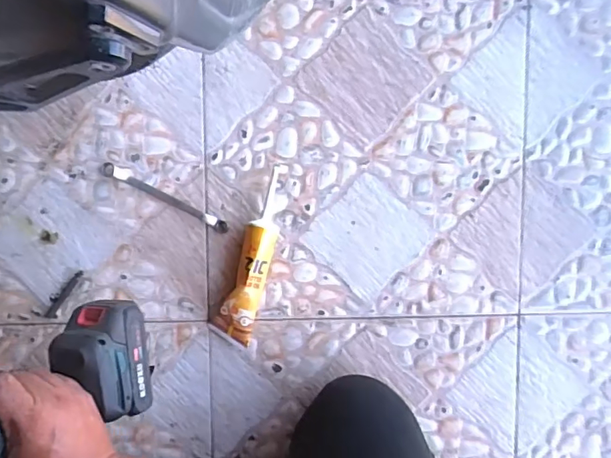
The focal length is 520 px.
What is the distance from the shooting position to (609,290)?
2.334 ft

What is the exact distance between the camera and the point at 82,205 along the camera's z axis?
0.637 metres

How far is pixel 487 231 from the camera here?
0.695m

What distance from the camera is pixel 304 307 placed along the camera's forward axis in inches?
26.39

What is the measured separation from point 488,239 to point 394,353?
0.188m

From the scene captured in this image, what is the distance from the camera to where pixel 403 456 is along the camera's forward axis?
1.813 ft

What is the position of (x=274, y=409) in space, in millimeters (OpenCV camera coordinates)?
(-40, 236, 671)

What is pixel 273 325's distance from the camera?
0.667 m

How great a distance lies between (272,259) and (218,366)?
15.6cm

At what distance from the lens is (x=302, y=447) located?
0.588 meters

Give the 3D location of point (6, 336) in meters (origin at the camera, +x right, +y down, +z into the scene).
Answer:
(-0.384, 0.138, 0.632)

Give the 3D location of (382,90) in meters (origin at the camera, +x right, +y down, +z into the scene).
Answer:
(0.094, -0.170, 0.672)

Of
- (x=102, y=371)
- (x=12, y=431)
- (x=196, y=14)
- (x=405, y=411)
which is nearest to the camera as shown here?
(x=196, y=14)

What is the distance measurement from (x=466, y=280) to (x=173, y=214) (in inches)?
15.21

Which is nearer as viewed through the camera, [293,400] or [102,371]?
[102,371]

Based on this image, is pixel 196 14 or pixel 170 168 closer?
pixel 196 14

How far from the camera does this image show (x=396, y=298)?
2.237ft

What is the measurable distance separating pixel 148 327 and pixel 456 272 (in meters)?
0.403

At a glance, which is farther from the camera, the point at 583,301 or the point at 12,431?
the point at 583,301

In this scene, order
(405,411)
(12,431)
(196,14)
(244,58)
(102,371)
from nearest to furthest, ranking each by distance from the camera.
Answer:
(196,14) → (12,431) → (102,371) → (405,411) → (244,58)

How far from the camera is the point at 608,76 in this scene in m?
0.701

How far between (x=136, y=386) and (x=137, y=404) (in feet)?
0.060

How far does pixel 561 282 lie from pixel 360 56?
1.270ft
